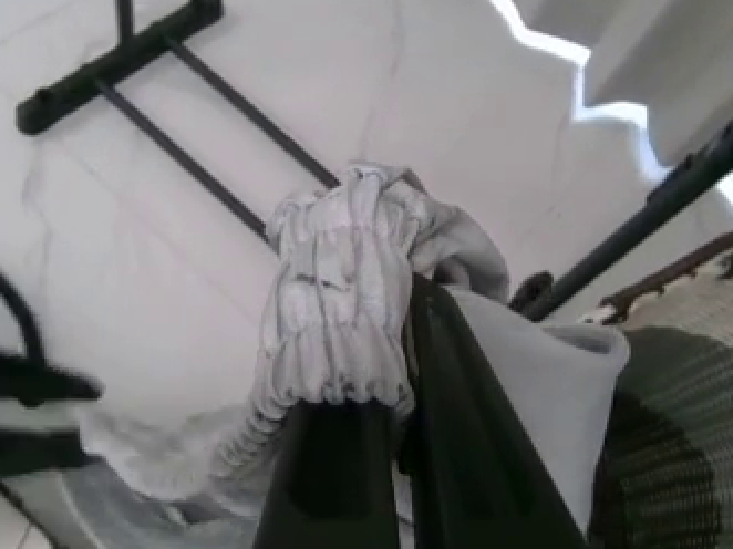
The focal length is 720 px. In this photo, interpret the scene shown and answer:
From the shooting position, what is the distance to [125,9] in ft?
3.402

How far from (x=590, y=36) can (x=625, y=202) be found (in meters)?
0.310

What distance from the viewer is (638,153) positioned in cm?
134.9

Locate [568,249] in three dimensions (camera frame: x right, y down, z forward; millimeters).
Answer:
(335, -41, 1217)

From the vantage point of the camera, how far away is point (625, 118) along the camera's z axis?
53.57 inches

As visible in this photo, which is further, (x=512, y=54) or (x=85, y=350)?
(x=512, y=54)

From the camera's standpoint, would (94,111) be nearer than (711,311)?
No

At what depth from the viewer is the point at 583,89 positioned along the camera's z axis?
4.483ft

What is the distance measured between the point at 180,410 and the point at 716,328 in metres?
0.651

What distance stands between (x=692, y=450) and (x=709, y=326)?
232 millimetres

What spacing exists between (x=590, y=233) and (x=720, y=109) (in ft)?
0.930

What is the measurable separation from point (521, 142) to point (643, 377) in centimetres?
55.0

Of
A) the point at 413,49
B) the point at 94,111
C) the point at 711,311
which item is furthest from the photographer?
the point at 413,49

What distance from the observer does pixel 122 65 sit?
1.114 metres

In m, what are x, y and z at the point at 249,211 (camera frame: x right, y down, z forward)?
(-0.178, -0.094, 1.080)

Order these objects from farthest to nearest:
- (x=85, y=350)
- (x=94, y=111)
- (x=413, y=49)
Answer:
1. (x=413, y=49)
2. (x=94, y=111)
3. (x=85, y=350)

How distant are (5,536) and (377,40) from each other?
1.026 metres

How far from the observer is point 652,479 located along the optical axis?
3.161 feet

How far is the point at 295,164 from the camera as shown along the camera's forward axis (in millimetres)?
1145

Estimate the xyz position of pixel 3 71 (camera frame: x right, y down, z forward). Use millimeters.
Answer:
(-563, -314, 1089)

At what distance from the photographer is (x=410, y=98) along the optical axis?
1272 millimetres

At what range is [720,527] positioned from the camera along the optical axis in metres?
0.885

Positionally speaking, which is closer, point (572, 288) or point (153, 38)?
point (572, 288)
